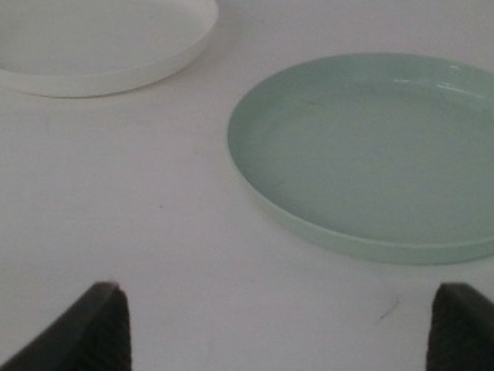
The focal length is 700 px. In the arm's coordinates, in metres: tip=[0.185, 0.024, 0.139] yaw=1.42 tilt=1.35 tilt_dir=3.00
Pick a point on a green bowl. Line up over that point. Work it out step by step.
Green bowl: at (402, 154)
Where the gripper would land: below the picture
Error right in the picture ≈ 0.079 m
Error up in the picture ≈ 0.251 m
Picture right, in the arm's axes = (cos(yaw), sin(yaw)) = (cos(1.42), sin(1.42)) = (0.150, 0.989)
Picture up, in the arm's axes = (-sin(yaw), cos(yaw)) = (-0.989, 0.150)
Move = error right * picture right + error up * picture up = 0.079 * (0.150, 0.989) + 0.251 * (-0.989, 0.150) = (-0.236, 0.116) m
Target = tip + move = (0.185, 0.024) + (-0.236, 0.116) = (-0.051, 0.140) m
Length of the move = sqrt((-0.236)^2 + 0.116^2) = 0.263 m
Already lined up (within 0.02 m)? 0.263 >= 0.02, so no
